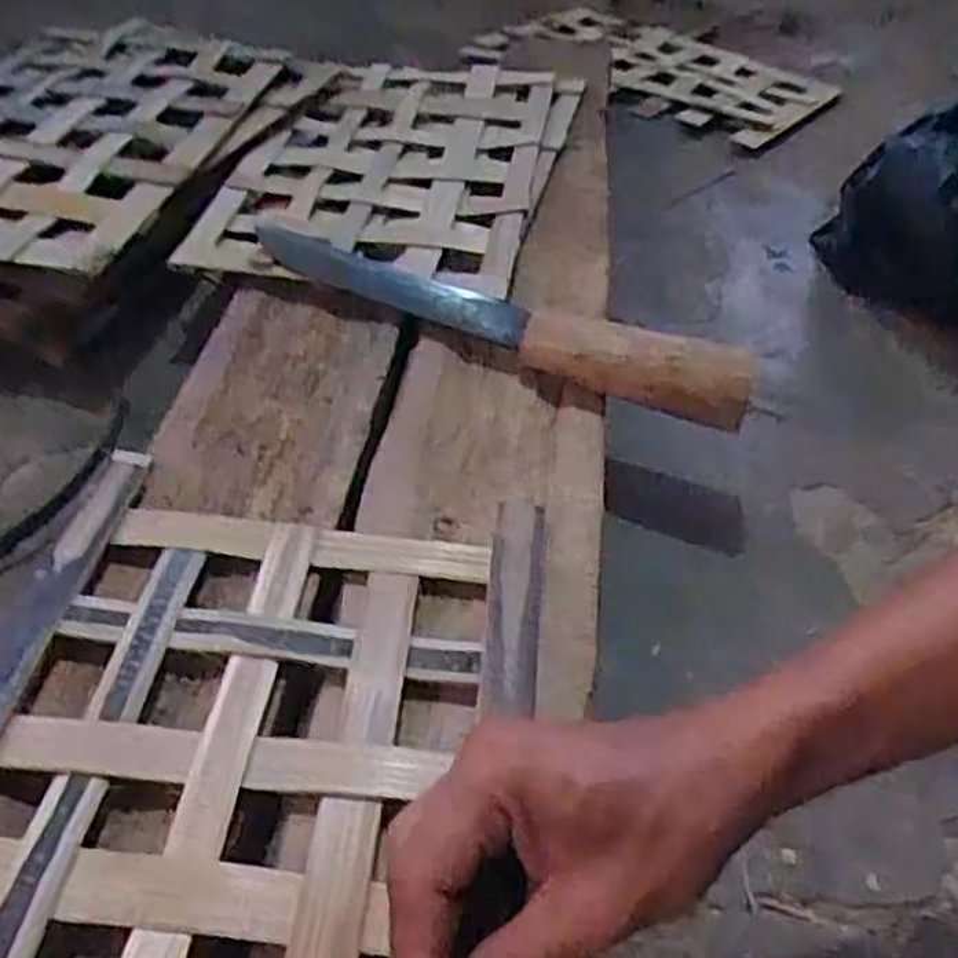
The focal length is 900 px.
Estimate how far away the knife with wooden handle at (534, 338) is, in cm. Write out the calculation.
Edge pixels: (264, 248), (753, 390)
Real size ≈ 30.9 cm
Size in the image = √((753 − 264)² + (390 − 248)²) = 509 px
Distance from the camera = focal length × real size ÷ size in the image = 900 × 30.9 ÷ 509 = 54.6 cm
